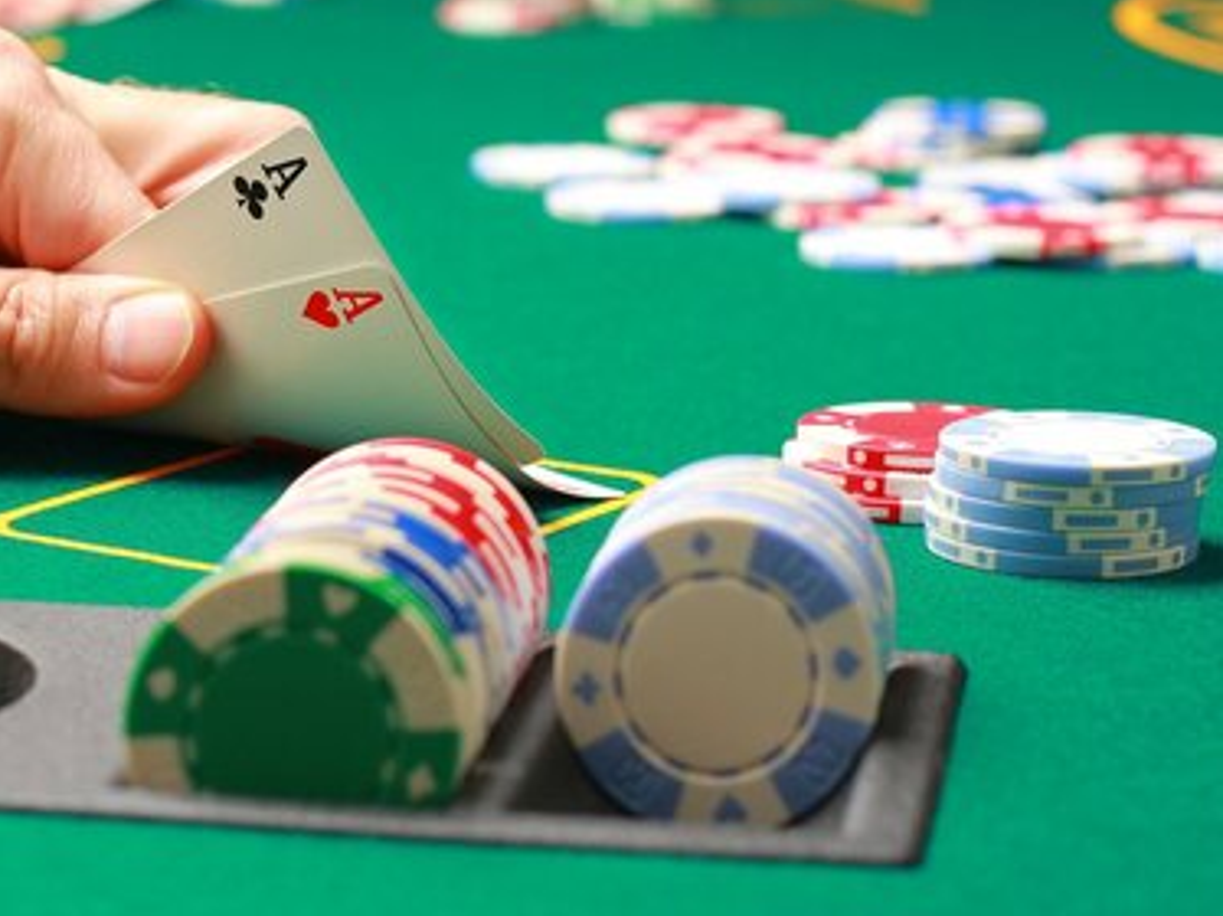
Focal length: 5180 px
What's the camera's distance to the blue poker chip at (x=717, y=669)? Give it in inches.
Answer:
25.8 inches
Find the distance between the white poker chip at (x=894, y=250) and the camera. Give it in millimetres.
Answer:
1021 millimetres
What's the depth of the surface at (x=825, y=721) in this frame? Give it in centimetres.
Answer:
65.4 centimetres
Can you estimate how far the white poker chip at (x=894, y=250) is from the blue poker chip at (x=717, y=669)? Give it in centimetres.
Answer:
37.6 centimetres
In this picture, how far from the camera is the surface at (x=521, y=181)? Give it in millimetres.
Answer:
1149 millimetres
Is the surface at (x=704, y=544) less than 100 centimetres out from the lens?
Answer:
Yes
